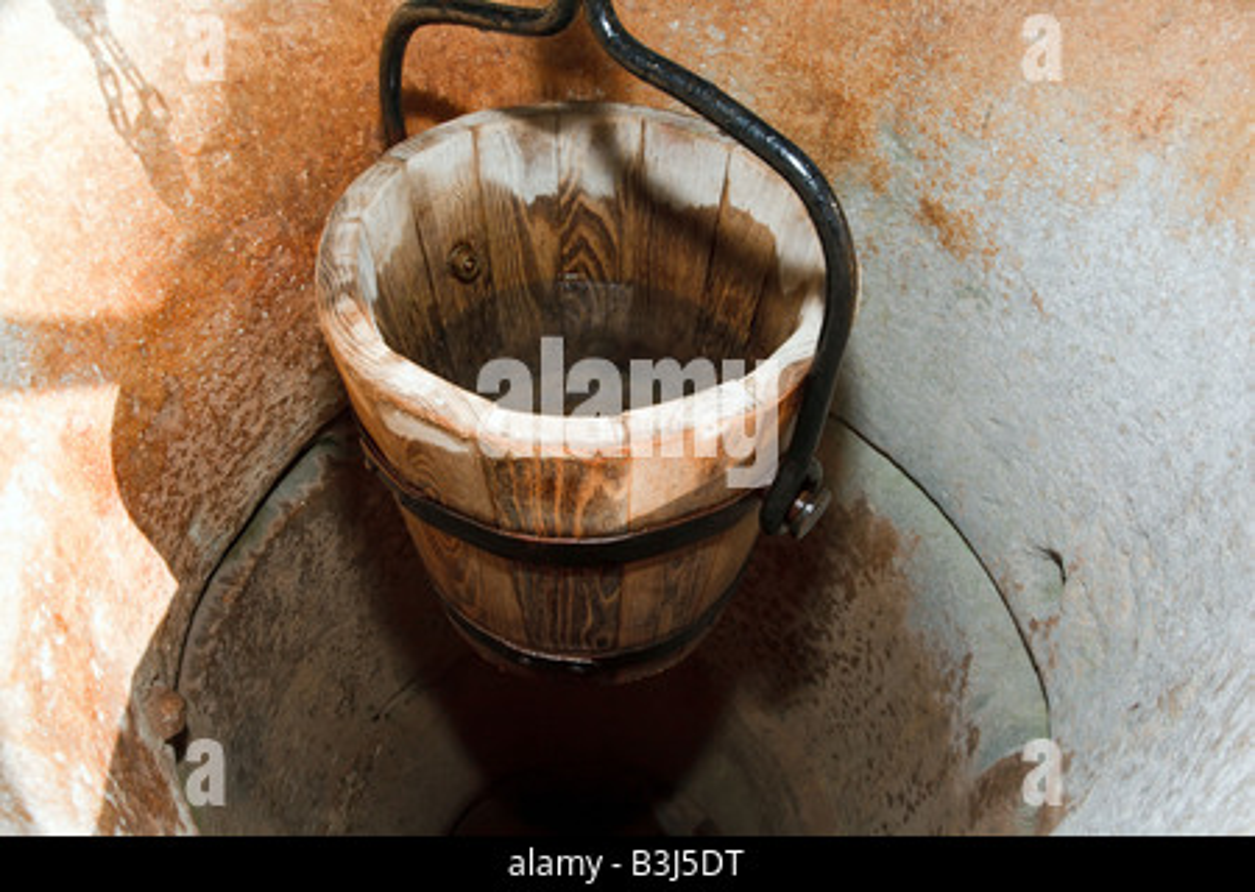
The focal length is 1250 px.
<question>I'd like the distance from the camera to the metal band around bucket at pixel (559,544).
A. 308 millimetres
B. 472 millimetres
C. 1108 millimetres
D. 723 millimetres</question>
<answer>D</answer>
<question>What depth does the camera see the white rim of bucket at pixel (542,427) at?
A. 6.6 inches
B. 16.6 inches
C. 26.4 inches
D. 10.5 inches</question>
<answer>C</answer>
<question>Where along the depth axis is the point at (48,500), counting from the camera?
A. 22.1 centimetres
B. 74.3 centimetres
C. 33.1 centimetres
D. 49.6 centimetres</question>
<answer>B</answer>
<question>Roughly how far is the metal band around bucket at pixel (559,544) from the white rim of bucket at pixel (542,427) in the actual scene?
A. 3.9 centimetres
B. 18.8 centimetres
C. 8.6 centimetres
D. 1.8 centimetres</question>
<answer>C</answer>
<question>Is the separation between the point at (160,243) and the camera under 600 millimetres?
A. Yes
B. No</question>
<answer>B</answer>
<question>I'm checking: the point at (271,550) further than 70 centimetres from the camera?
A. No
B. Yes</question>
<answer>B</answer>
